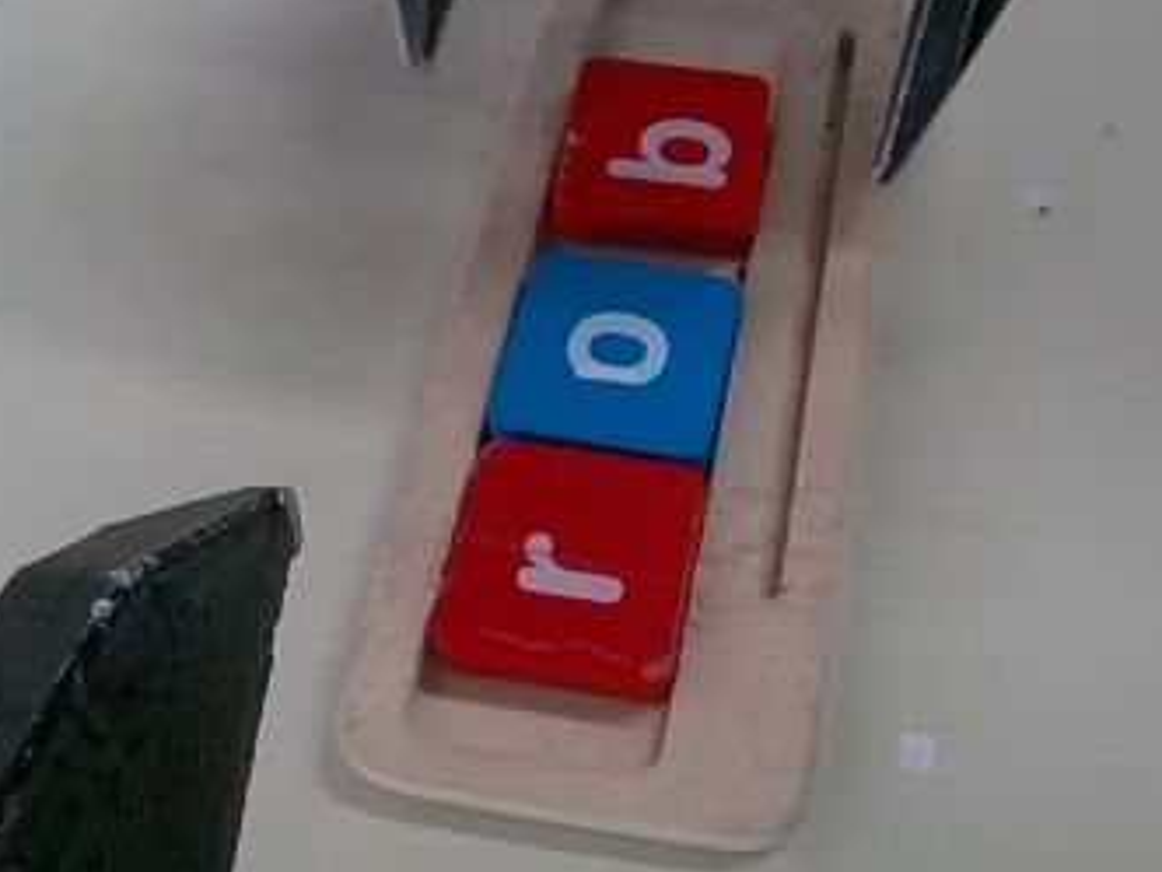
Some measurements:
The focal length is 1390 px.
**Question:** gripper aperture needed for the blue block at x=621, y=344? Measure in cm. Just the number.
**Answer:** 3.1

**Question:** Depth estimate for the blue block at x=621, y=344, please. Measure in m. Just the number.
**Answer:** 0.192

